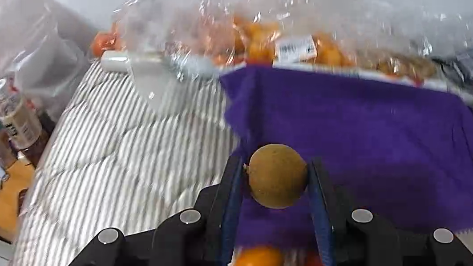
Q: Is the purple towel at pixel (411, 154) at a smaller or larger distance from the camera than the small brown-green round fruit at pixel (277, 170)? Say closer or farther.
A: farther
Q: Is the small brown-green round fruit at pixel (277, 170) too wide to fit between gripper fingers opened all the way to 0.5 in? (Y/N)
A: Y
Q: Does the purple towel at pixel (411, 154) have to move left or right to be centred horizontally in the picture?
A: left
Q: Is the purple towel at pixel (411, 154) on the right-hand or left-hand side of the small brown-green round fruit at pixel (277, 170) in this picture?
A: right
